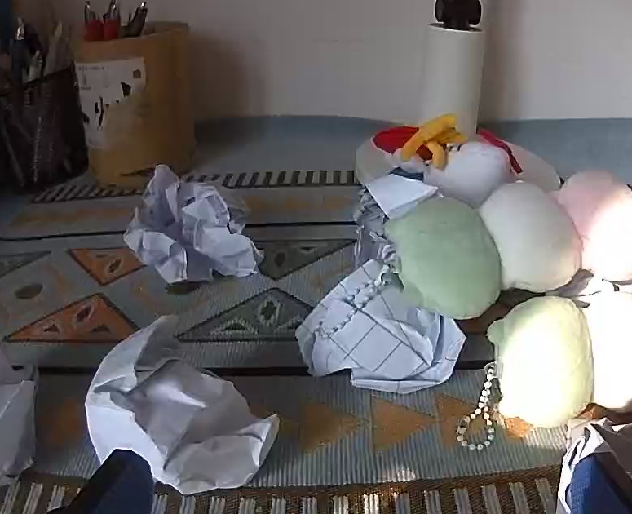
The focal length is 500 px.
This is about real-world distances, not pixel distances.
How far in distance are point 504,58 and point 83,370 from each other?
1.354 feet

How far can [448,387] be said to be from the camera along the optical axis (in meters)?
0.20

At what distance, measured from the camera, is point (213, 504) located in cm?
15.2

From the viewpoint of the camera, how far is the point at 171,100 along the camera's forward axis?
35.5cm

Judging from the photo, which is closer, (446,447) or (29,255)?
(446,447)

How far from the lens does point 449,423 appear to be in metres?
0.18

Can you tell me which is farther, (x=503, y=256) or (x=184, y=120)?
(x=184, y=120)

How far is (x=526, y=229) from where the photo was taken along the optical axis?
184mm

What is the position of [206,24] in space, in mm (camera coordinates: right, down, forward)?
(-98, -206, 401)

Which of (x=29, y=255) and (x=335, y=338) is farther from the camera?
(x=29, y=255)

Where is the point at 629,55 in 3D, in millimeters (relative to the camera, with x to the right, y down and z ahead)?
(299, -207, 393)

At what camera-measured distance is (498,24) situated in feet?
1.29

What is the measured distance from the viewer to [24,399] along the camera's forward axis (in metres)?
0.15

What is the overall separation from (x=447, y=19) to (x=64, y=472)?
363 millimetres

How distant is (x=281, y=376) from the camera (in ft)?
0.67

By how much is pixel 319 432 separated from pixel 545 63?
1.308ft

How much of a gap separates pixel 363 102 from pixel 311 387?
31.2 centimetres

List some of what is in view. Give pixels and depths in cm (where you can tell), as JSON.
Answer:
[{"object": "mesh cup", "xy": [38, 129]}, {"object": "tan pen holder", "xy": [136, 100], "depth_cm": 33.5}, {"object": "crumpled paper ball", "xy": [181, 414], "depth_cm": 14.2}, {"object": "bead chain", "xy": [479, 418]}]
